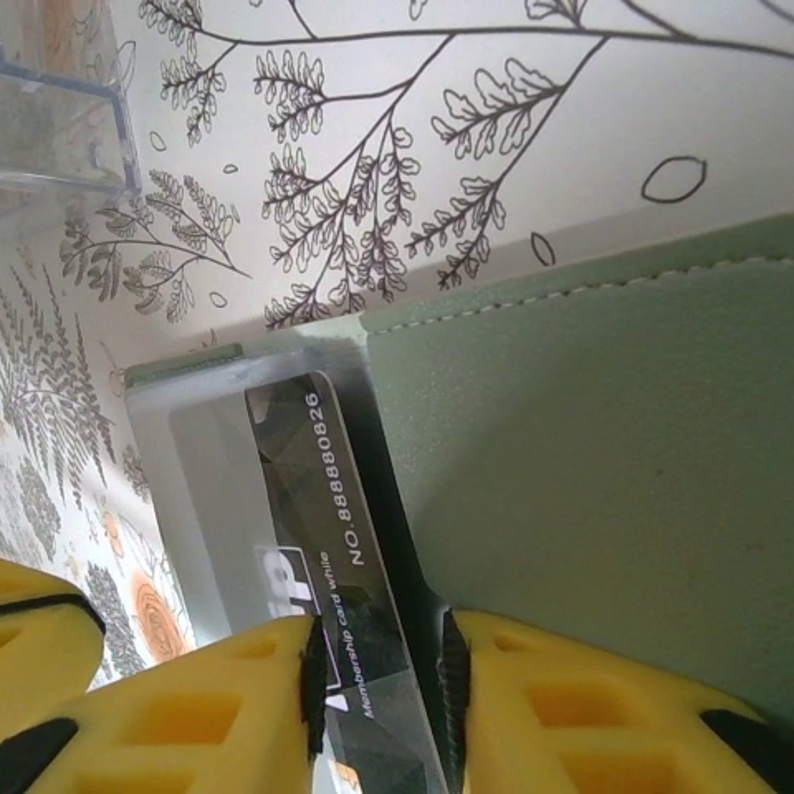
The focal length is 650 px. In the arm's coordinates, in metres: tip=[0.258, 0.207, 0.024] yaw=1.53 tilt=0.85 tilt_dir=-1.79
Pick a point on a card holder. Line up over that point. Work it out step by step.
Card holder: at (640, 439)
Spot straight below the gripper: (404, 631)
Gap right in the picture ~ 0.031 m
Gap up in the picture ~ 0.038 m
Picture right, in the arm's axes = (cos(yaw), sin(yaw)) = (cos(1.53), sin(1.53)) = (0.041, 0.999)
Picture up, in the arm's axes = (-sin(yaw), cos(yaw)) = (-0.999, 0.041)
Move = gap right * picture right + gap up * picture up = 0.031 * (0.041, 0.999) + 0.038 * (-0.999, 0.041) = (-0.037, 0.033) m
Target = tip + move = (0.258, 0.207) + (-0.037, 0.033) = (0.221, 0.240) m
Distance to move = sqrt((-0.037)**2 + 0.033**2) = 0.050 m
Lined up before moving (within 0.02 m)? 0.050 >= 0.02, so no
